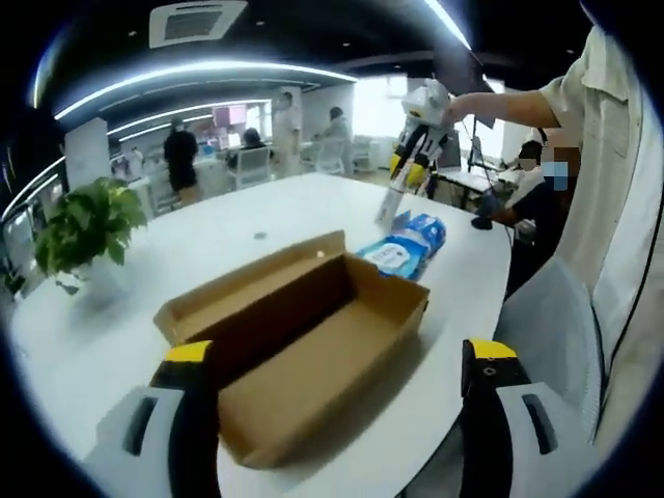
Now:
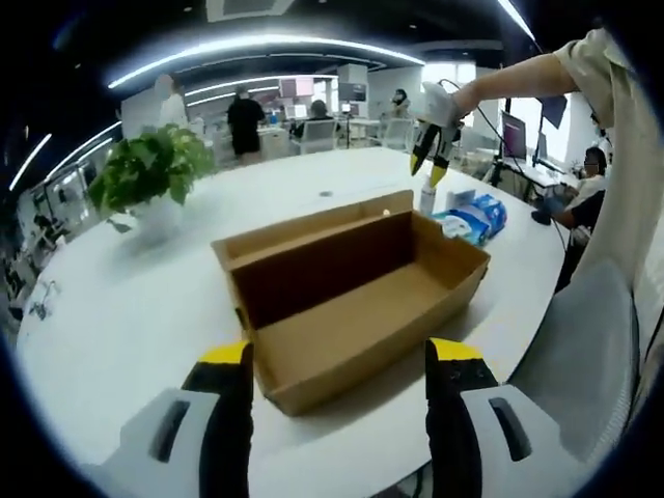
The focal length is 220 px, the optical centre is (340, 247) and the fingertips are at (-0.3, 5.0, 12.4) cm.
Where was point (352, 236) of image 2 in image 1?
[291, 286]
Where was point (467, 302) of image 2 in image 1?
[415, 331]
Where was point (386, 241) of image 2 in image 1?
[325, 284]
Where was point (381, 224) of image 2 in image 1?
[316, 271]
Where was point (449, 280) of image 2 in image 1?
[396, 315]
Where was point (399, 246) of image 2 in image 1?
[339, 286]
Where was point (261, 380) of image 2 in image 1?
[231, 447]
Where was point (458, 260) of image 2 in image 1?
[398, 297]
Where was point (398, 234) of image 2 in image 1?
[335, 277]
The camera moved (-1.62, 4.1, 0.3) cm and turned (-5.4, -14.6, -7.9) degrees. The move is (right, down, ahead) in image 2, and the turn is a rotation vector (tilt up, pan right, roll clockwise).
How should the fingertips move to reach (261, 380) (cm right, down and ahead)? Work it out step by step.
Same point in image 1: (231, 447)
Lens distortion: too large to triangulate
Estimated depth ≈ 13.4 cm
Right of the camera ≈ -5.8 cm
Down from the camera ≈ 9.9 cm
From the fingertips = (right, down, depth) - fingertips = (-5.8, 9.9, 13.4) - (-0.3, 5.0, 12.4) = (-5.5, 4.9, 1.0) cm
Between the fingers? no
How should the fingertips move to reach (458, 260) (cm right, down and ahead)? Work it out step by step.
Same point in image 1: (398, 297)
Lens distortion: small
Corrected for the turn = (398, 297) rotated by (5.4, 14.6, 7.9) degrees = (455, 292)
Parallax in y = 292 - 260 = 32 px
Pixels from centre = 292 - 247 = 45 px
Depth = (focal length * move down - pixels from centre * move ahead) / parallax = (220 * 4.1 - 45 * 0.3) / 32 = (902 - 13.5) / 32 = 888.5 / 32 = 27.8 cm
Right of the camera ≈ 16.6 cm
Down from the camera ≈ 1.9 cm
From the fingertips = (right, down, depth) - fingertips = (16.6, 1.9, 27.8) - (-0.3, 5.0, 12.4) = (16.9, -3.1, 15.4) cm
Between the fingers? no
